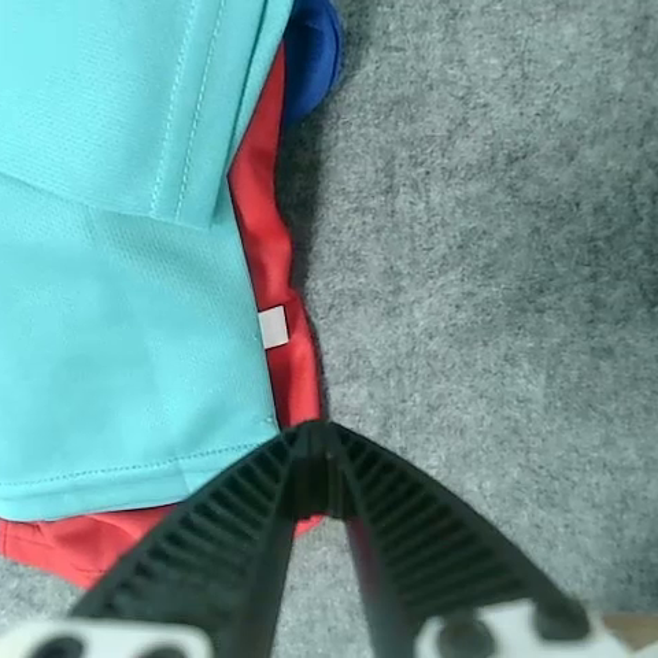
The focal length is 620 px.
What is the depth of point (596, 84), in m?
0.200
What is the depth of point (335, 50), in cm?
19.6
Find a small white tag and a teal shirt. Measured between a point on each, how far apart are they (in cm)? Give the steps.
Small white tag: pixel (273, 322), depth ≈ 21.4 cm
Teal shirt: pixel (96, 376), depth ≈ 20.3 cm
Difference in the image plane ≈ 5.9 cm
Depth difference = 21.4 − 20.3 = 1.1 cm
Total distance = √(difference in the image plane² + depth difference²) = √(5.9² + 1.1²) = 6.0 cm
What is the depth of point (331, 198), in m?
0.224
